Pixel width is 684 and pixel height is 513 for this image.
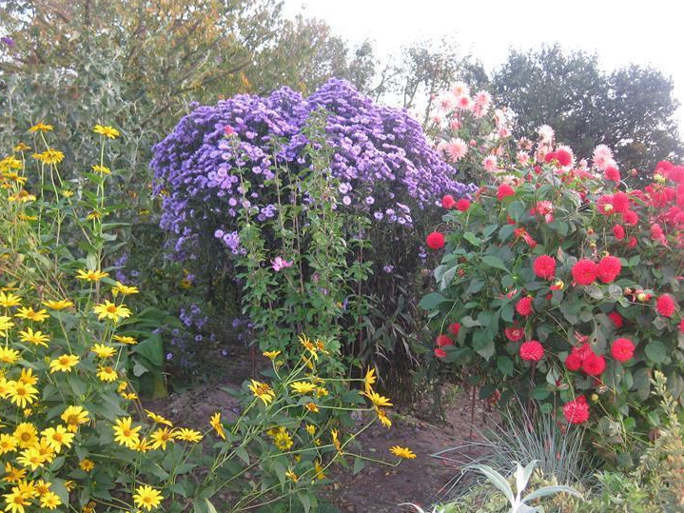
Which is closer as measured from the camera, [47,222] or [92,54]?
[47,222]

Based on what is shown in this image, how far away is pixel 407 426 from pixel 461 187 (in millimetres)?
1465

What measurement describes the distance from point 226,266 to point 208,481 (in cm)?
148

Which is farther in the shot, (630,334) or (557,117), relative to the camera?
(557,117)

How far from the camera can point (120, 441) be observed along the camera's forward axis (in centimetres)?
215

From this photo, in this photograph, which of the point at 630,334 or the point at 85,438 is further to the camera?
the point at 630,334

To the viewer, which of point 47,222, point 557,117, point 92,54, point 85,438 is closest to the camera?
point 85,438

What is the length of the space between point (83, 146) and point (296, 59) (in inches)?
288

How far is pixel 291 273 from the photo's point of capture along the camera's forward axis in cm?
332

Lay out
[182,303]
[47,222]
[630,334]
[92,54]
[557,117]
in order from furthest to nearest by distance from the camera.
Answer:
1. [557,117]
2. [92,54]
3. [182,303]
4. [47,222]
5. [630,334]

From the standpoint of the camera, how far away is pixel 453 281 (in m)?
3.26

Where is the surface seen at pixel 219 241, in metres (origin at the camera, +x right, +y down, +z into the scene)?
(-0.64, -0.08, 3.79)

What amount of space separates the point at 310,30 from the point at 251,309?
1022 centimetres

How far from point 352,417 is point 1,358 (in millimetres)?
1840

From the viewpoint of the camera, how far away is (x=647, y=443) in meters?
2.81

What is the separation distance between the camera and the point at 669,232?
3.10 meters

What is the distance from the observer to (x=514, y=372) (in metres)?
3.16

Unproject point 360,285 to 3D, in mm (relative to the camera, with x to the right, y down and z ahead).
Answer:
(92, 149, 3770)

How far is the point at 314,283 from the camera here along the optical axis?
3227 millimetres

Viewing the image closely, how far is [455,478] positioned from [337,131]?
1837mm

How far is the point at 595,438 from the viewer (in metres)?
3.07

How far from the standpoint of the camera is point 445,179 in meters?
4.30

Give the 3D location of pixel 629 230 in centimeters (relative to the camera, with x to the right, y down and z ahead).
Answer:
(119, -10, 309)
